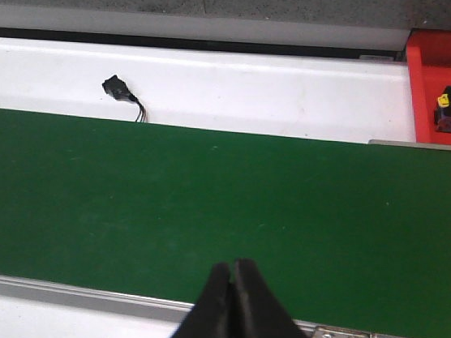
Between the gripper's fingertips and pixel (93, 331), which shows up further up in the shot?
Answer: the gripper's fingertips
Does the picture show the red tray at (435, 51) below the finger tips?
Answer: no
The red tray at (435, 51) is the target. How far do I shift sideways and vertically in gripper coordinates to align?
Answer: right by 22.3 cm, up by 5.3 cm
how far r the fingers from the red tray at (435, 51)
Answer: roughly 42.5 cm
